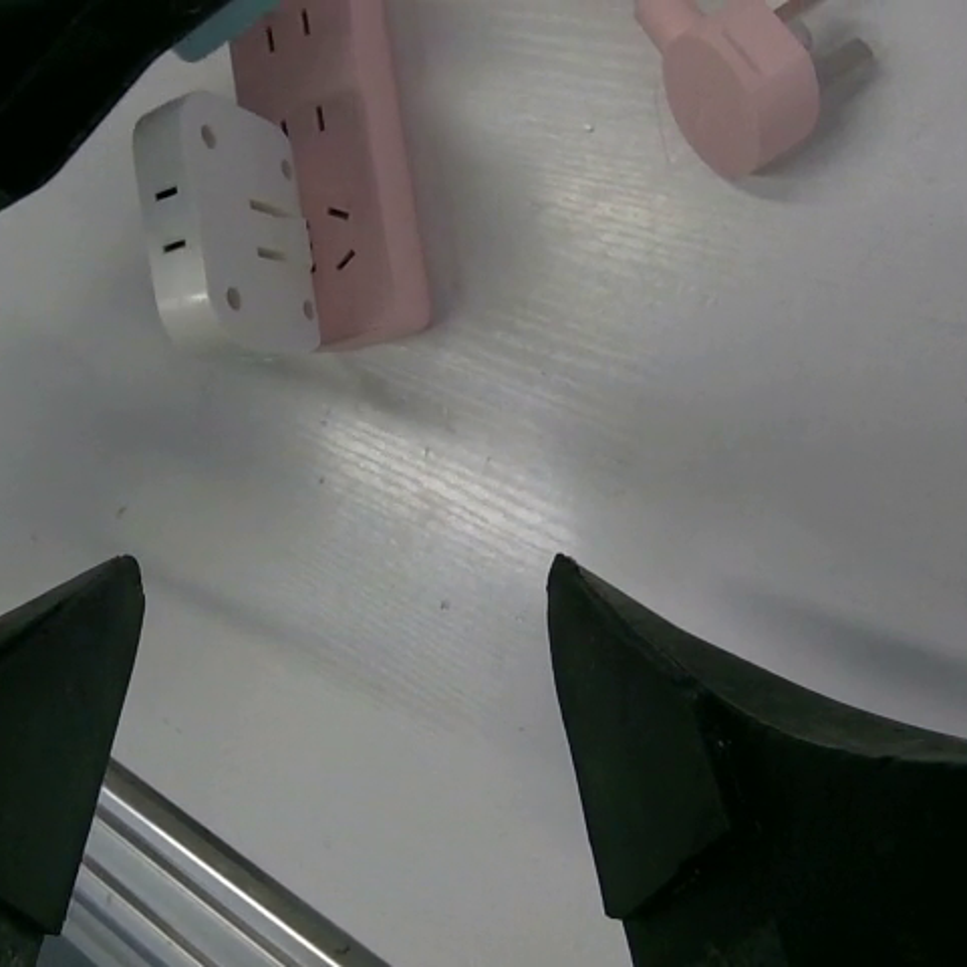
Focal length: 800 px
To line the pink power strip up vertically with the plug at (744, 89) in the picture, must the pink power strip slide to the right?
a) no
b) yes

b)

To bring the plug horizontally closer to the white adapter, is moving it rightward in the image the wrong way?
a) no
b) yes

b)

